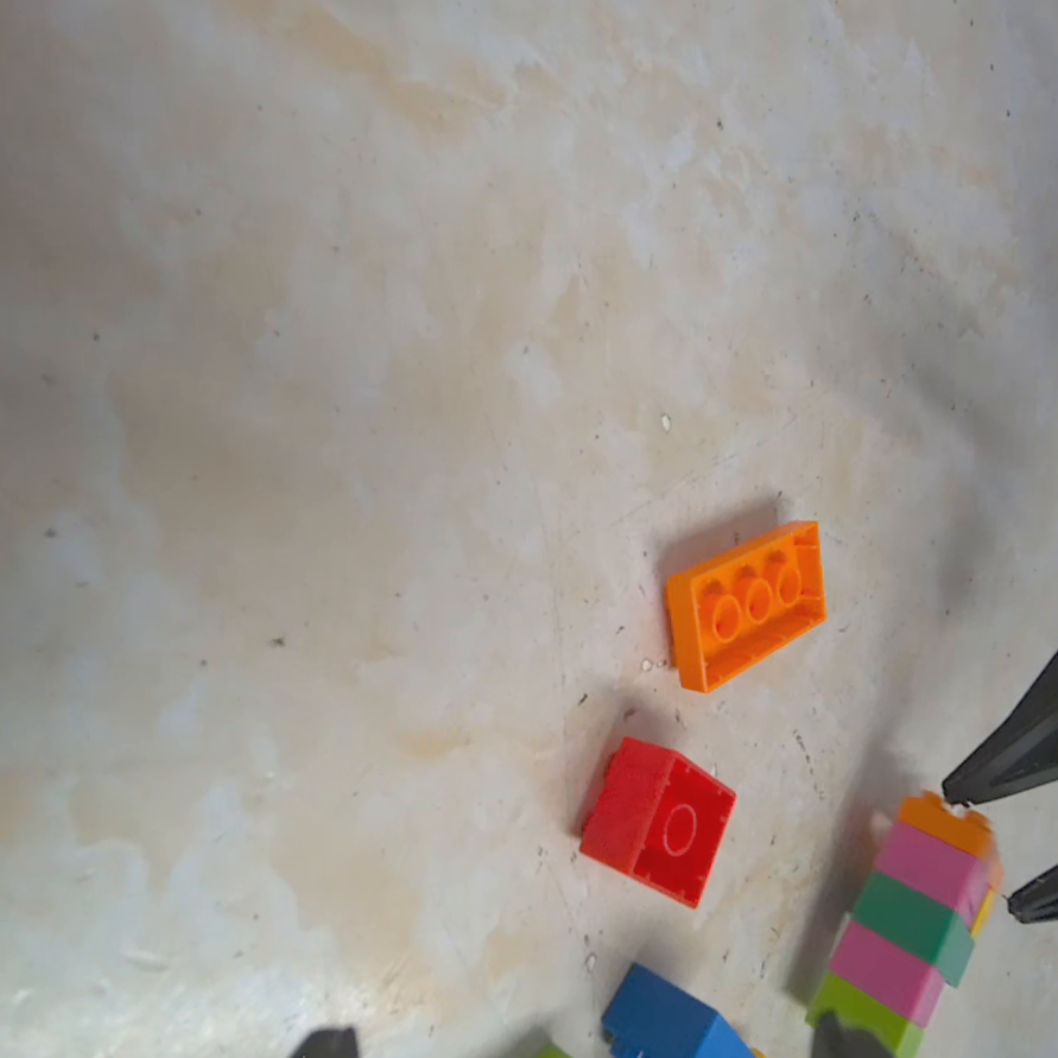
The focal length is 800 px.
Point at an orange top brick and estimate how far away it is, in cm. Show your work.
Pixel: (742, 601)
Edges: (726, 554), (772, 653)
Apparent size = √((772 − 726)² + (653 − 554)²) = 109 px
Physical size ≈ 3.5 cm
Distance from the camera = focal length × physical size / apparent size = 800 × 3.5 / 109 = 25.7 cm
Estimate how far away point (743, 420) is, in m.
0.25
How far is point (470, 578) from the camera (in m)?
0.18
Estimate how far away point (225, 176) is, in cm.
14.2
